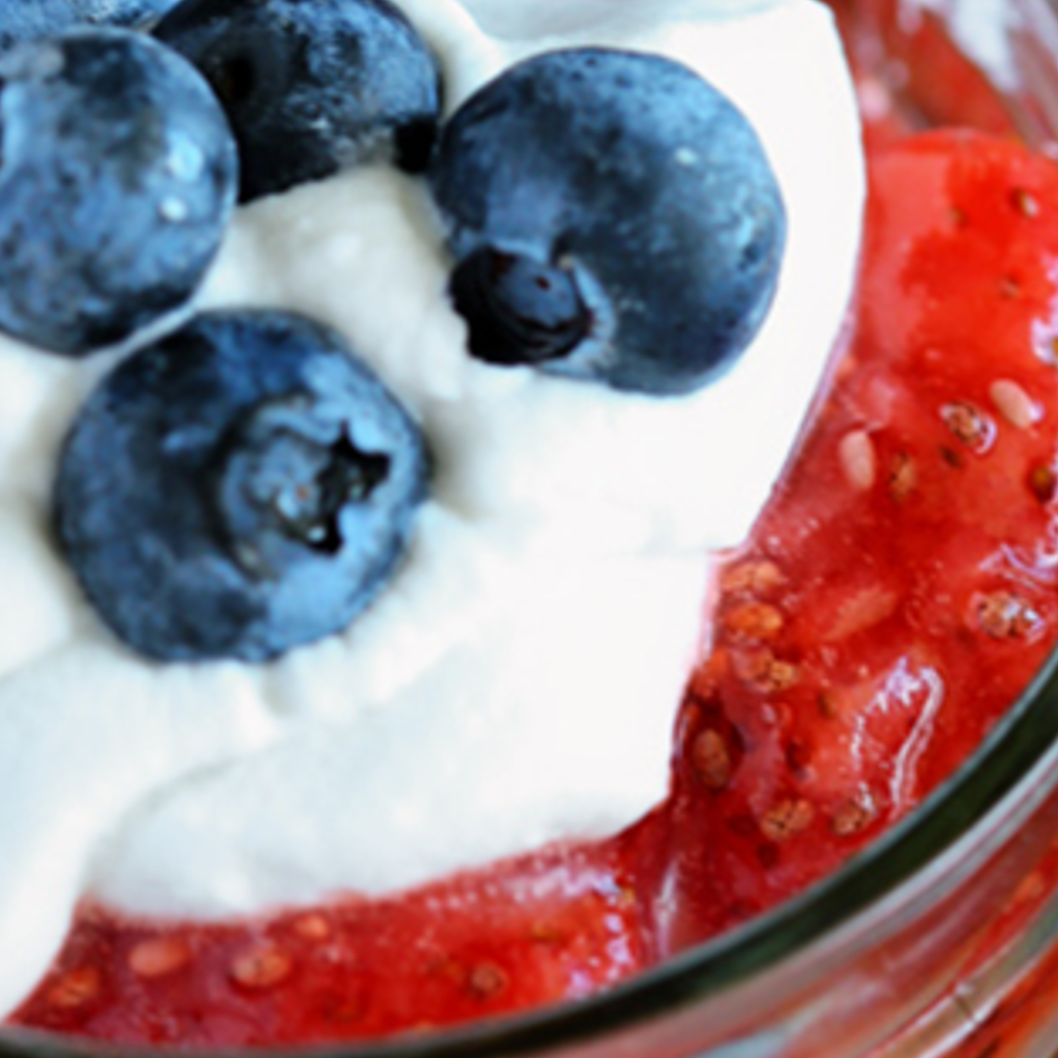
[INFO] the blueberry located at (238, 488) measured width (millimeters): 13
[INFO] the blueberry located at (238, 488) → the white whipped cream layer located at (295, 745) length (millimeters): 11
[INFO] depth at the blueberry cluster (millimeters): 242
